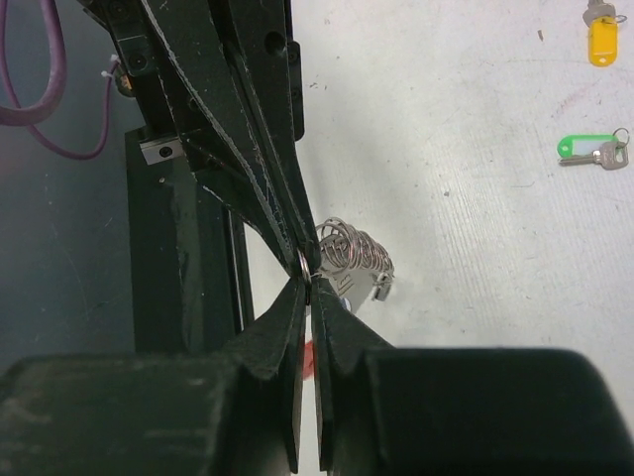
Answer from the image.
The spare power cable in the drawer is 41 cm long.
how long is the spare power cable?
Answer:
The spare power cable is 41 cm long.
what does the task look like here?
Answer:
maybe a handover between two grippers
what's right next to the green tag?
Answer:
a silver key
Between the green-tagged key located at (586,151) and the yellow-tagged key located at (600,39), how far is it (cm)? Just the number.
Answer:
11.3
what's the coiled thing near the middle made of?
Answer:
It looks like thin metal wire.
